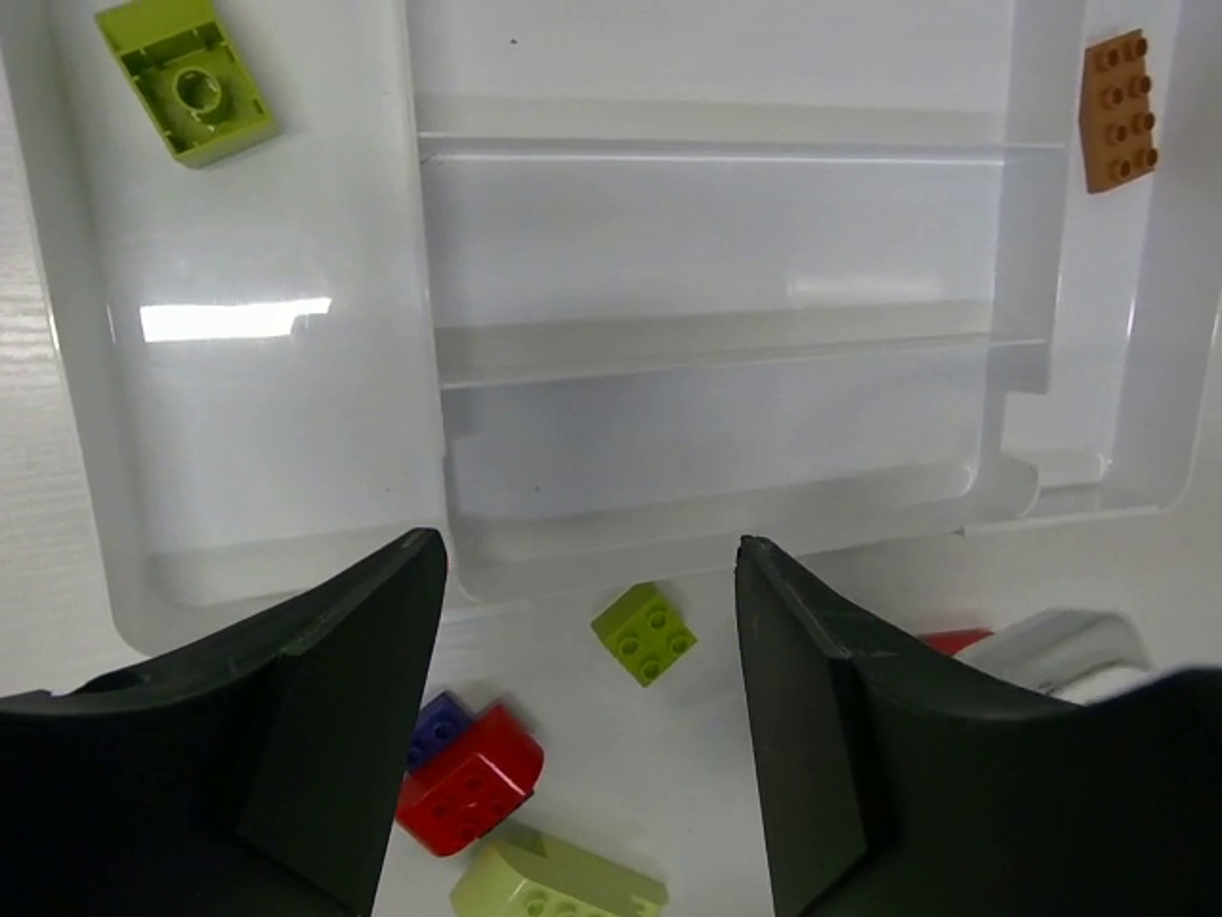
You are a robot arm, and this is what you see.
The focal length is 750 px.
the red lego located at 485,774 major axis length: 6 cm.
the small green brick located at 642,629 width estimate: 3 cm.
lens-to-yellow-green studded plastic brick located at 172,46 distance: 22 cm.
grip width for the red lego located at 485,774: 4 cm.
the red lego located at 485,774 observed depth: 30 cm.
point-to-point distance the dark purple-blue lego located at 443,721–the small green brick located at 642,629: 9 cm.
